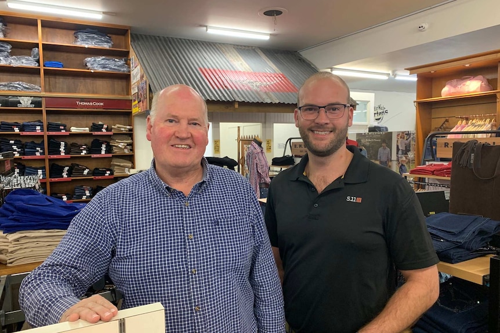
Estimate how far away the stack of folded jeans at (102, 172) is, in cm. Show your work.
Opposite edges: (92, 171), (113, 172)
Physical span ≈ 35.2 cm
Apparent span = sqrt((113 - 92)^2 + (172 - 171)^2) = 21 px
Focal length ≈ 350 px
Distance from the camera = focal length * physical span / apparent span = 350 * 35.2 / 21 = 586.7 cm
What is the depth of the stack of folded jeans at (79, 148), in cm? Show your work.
Opposite edges: (69, 148), (89, 149)
Physical span ≈ 32.8 cm
Apparent span = sqrt((89 - 69)^2 + (149 - 148)^2) = 20 px
Distance from the camera = focal length * physical span / apparent span = 350 * 32.8 / 20 = 574.0 cm
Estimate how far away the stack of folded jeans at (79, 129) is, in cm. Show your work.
Opposite edges: (69, 129), (89, 129)
Physical span ≈ 32.8 cm
Apparent span = 89 - 69 = 20 px
Distance from the camera = focal length * physical span / apparent span = 350 * 32.8 / 20 = 574.0 cm
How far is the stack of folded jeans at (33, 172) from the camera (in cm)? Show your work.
Opposite edges: (23, 173), (45, 173)
Physical span ≈ 34.6 cm
Apparent span = 45 - 23 = 22 px
Distance from the camera = focal length * physical span / apparent span = 350 * 34.6 / 22 = 550.5 cm
